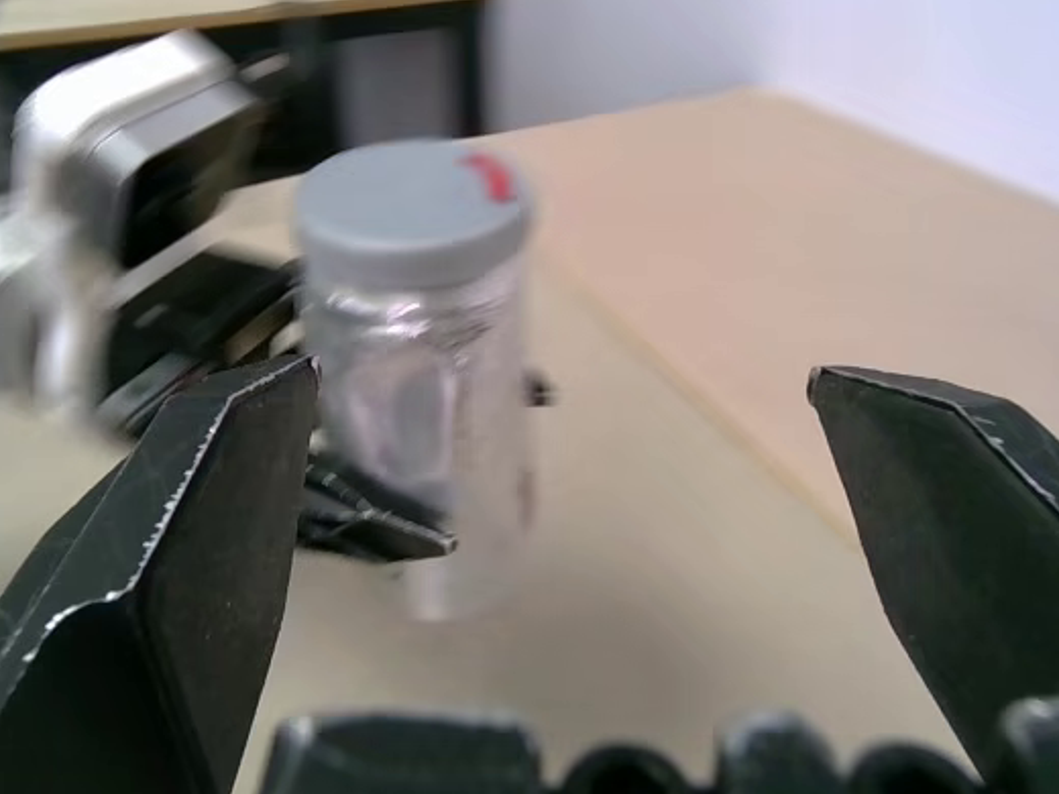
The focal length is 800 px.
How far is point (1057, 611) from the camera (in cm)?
6.3
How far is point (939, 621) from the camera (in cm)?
7.7
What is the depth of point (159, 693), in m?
0.06
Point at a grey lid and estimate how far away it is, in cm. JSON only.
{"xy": [438, 237], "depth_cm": 17.3}
